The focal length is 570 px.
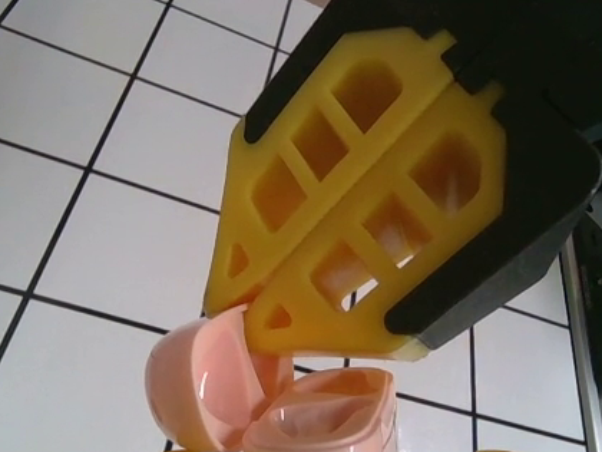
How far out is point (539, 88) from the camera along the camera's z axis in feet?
0.253

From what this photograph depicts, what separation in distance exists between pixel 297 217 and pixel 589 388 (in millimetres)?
428

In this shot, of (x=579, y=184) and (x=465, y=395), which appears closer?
(x=579, y=184)

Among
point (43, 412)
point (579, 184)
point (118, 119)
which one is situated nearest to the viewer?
point (579, 184)

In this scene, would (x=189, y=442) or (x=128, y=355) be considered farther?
(x=128, y=355)

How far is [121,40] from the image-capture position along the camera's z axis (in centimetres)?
47.2

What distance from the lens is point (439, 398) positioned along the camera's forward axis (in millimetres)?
385

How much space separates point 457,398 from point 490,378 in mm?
37

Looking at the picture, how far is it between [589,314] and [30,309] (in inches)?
17.00

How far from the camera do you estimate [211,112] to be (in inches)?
18.20

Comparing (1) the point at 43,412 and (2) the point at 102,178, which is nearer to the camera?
(1) the point at 43,412

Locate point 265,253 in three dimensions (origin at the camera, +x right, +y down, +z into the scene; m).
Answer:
(-0.006, 0.005, 0.101)

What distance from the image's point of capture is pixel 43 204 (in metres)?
0.368

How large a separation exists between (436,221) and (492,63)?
2.4 cm

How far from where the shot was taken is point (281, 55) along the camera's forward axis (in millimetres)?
533

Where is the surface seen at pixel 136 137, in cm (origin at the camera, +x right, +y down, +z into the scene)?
(-11.8, -6.4, 42.3)

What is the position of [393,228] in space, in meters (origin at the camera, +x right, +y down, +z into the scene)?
(0.015, 0.001, 0.093)

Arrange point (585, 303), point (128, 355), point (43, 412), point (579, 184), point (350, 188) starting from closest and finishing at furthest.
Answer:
point (579, 184)
point (350, 188)
point (43, 412)
point (128, 355)
point (585, 303)

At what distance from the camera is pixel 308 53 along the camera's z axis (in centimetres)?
9.9

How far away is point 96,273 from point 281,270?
0.929 ft

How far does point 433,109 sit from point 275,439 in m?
0.054

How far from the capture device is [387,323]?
0.087 m

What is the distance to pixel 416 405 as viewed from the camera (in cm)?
37.5
